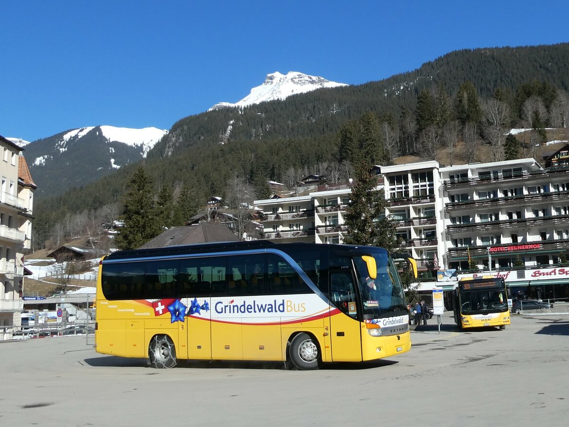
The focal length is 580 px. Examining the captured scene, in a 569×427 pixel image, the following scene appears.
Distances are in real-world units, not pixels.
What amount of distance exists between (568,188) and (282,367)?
64775mm

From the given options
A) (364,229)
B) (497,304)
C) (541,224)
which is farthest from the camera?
(541,224)

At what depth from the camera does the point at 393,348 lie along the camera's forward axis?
15.1 meters

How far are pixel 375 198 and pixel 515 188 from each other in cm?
3445

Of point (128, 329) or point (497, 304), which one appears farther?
point (497, 304)

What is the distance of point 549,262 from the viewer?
221ft

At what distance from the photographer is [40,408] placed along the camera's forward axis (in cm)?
1065

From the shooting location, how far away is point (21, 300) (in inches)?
2112

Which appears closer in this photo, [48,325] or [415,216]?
[48,325]

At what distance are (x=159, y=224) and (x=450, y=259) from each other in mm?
36008

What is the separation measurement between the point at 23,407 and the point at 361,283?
26.9ft

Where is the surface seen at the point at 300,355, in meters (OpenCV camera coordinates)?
(0.42, 3.74, 15.41)

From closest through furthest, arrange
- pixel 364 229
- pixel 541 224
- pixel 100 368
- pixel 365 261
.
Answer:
pixel 365 261 → pixel 100 368 → pixel 364 229 → pixel 541 224

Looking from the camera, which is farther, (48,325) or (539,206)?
(539,206)

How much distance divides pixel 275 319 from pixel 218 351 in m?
2.14

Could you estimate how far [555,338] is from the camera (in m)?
23.0

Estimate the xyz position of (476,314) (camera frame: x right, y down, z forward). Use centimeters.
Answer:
(979, 517, 2986)

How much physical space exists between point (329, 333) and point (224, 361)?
5671mm

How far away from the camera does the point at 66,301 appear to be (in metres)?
43.9

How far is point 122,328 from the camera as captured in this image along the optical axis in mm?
18201

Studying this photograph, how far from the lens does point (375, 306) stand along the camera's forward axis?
14962 millimetres

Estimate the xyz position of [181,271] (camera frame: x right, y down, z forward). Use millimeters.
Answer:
(-3075, 1718, 17405)

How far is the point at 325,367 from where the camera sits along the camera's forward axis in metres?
15.8
